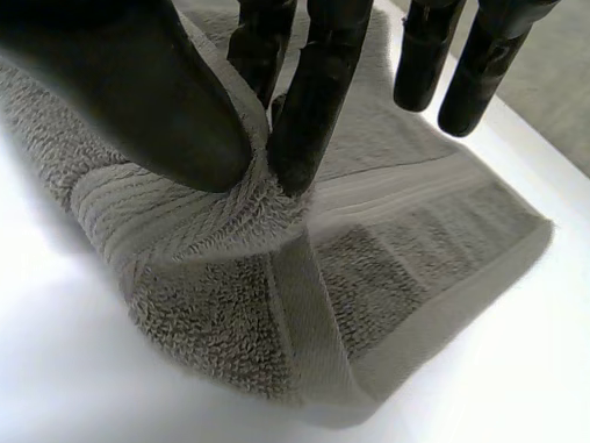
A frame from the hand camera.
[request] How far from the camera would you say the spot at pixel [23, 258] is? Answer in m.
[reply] 0.202 m
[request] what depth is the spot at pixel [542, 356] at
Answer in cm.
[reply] 31.0 cm
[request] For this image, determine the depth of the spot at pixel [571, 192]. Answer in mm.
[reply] 542 mm
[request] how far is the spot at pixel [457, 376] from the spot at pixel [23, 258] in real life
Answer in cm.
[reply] 23.8 cm
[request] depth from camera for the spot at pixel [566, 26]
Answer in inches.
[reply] 24.8 in
